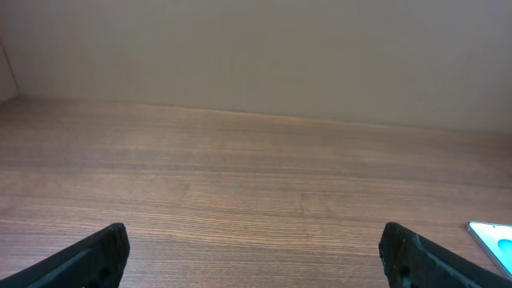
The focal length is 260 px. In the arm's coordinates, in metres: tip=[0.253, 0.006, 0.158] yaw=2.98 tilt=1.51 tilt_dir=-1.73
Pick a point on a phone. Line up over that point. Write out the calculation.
Phone: pixel (491, 235)
Where the gripper would land: below the image
Error right in the image ≈ 0.319 m
Error up in the image ≈ 0.167 m
Image right, in the arm's axes = (cos(yaw), sin(yaw)) = (cos(2.98), sin(2.98)) = (-0.987, 0.161)
Image up, in the arm's axes = (-sin(yaw), cos(yaw)) = (-0.161, -0.987)
Move = error right × image right + error up × image up = 0.319 × (-0.987, 0.161) + 0.167 × (-0.161, -0.987) = (-0.342, -0.113) m
Goal = tip + move = (0.253, 0.006) + (-0.342, -0.113) = (-0.089, -0.107) m
Length of the move = √((-0.342)² + (-0.113)²) = 0.360 m
Lined up before moving (within 0.02 m)? 0.360 ≥ 0.02, so no
